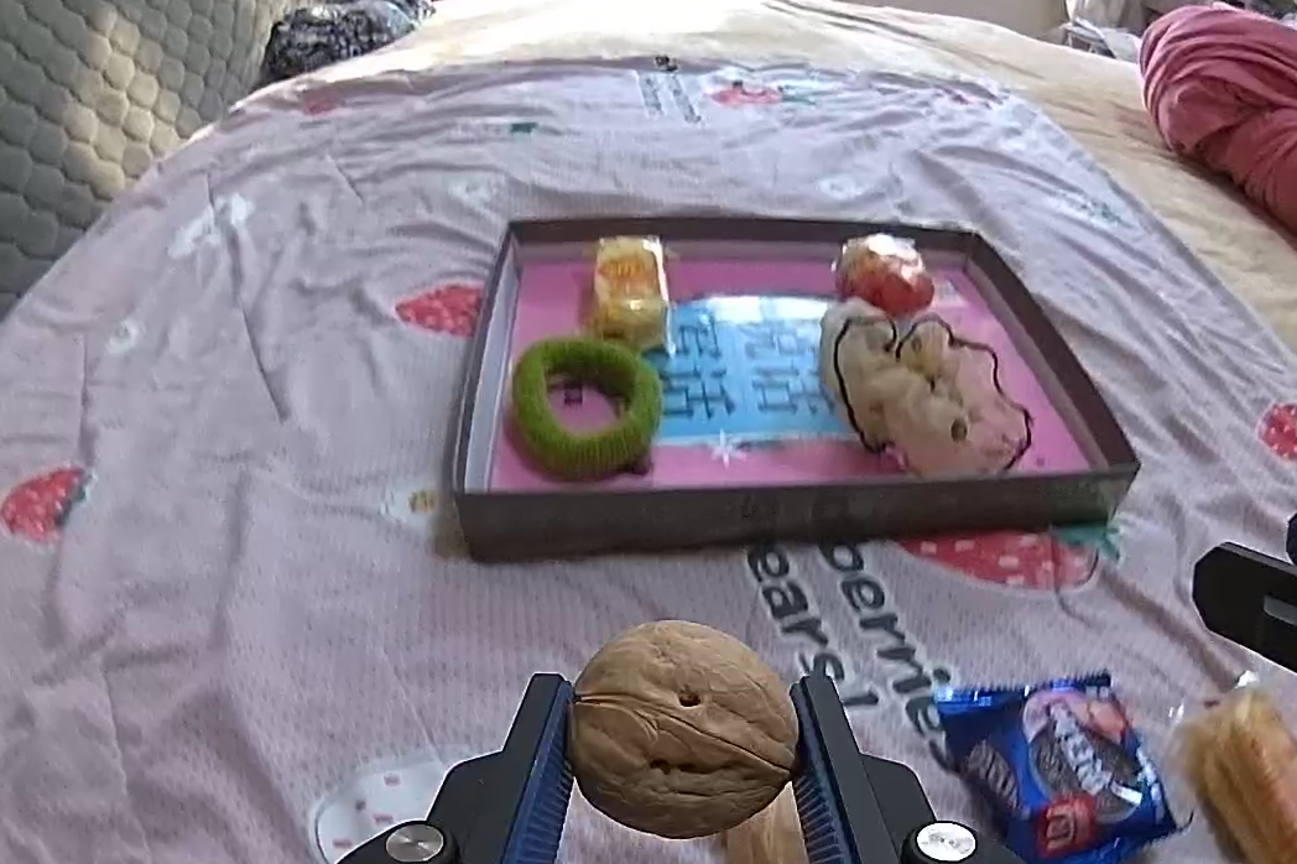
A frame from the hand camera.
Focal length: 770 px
Q1. In image pixels, stepping by dx = x of the blue cookie packet near 1068,776 minus x of the walnut near 683,725 moves you which way, right or left?
1) right
2) left
A1. 1) right

Q2. Suppose an object were set at the exact midpoint of the walnut near 683,725 and the blue cookie packet near 1068,776. Would it show up right of the walnut near 683,725 in the image?
1) yes
2) no
A2. 1) yes

